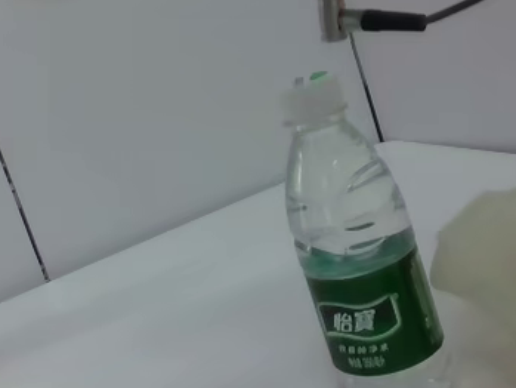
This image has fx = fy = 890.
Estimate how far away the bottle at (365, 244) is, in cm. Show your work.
Real span ~ 5.7 cm
Opposite edges: (302, 264), (412, 230)
Apparent span = sqrt((412 - 302)**2 + (264 - 230)**2) = 115 px
Depth = focal length * real span / apparent span = 890 * 5.7 / 115 = 44.1 cm
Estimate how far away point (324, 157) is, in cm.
44.0
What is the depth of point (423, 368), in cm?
44.9
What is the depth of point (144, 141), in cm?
92.6
